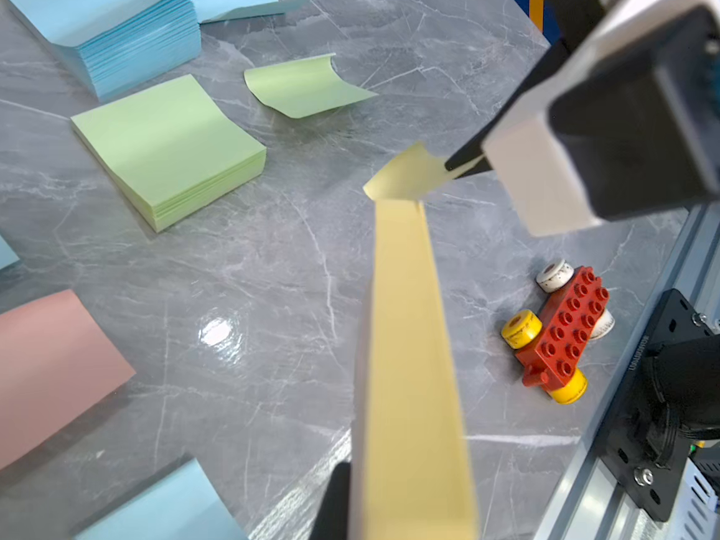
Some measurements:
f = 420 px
Input: How far into the scene is point column 355, row 12, counting from the camera?
[a] 1140 mm
[b] 372 mm
[c] 651 mm
[d] 1996 mm
Output: [b] 372 mm
Input: Is it the case that point column 587, row 439 is closer to the camera than point column 213, row 482?
[a] Yes
[b] No
Output: [b] No
Input: I'm trying to tell which is farther from the camera, point column 129, row 264 or point column 174, row 88.
[a] point column 129, row 264
[b] point column 174, row 88
Output: [b] point column 174, row 88
Input: Can you estimate how far point column 173, row 339 is from point column 129, row 264?
[a] 84 mm
[b] 46 mm
Output: [b] 46 mm
Input: Between point column 476, row 311 and point column 173, row 339, what's closest to the camera?
[a] point column 173, row 339
[b] point column 476, row 311
Output: [a] point column 173, row 339
